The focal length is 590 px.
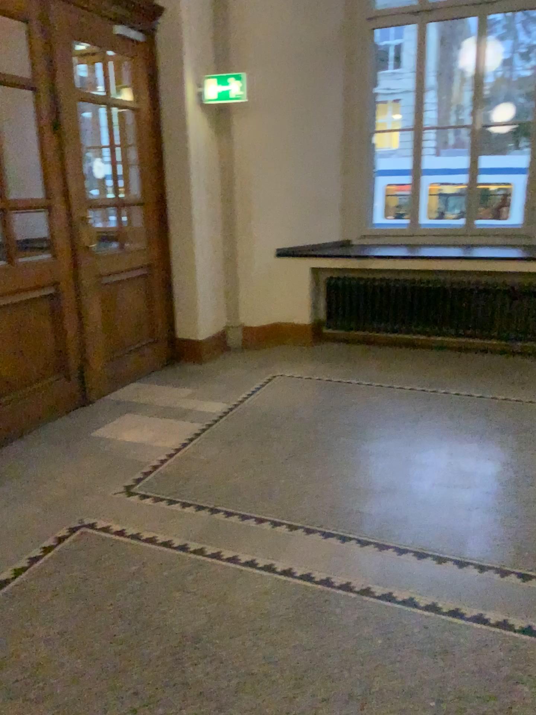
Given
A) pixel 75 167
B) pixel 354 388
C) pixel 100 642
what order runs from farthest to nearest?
1. pixel 354 388
2. pixel 75 167
3. pixel 100 642

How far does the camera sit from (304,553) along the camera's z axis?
2.47 meters

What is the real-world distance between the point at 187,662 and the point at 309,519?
96 centimetres

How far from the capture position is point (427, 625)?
6.72ft

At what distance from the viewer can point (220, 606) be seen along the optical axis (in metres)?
2.17

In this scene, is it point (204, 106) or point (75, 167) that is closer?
point (75, 167)

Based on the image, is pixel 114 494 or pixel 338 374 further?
pixel 338 374

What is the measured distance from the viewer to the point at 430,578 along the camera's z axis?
90.2 inches

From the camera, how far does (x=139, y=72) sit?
4.52 metres

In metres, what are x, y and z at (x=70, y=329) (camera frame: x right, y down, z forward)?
(-1.36, -0.14, 4.07)

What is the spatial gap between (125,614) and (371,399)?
2522 mm

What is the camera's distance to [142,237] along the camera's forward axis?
4.79 m

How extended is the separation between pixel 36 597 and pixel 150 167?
3.52 m

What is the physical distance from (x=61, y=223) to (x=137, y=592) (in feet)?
8.44

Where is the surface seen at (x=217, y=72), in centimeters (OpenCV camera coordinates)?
(-41, -232, 495)

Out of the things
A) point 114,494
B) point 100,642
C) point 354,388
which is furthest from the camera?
point 354,388

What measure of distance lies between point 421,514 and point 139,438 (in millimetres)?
1761

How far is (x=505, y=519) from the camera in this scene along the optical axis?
2695 millimetres

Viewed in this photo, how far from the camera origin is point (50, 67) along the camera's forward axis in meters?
3.68

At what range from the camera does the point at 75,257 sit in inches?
160

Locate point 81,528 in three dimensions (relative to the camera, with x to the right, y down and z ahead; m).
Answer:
(-0.84, 0.80, 2.66)

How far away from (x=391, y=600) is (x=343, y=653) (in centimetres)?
33

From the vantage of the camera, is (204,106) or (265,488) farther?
(204,106)
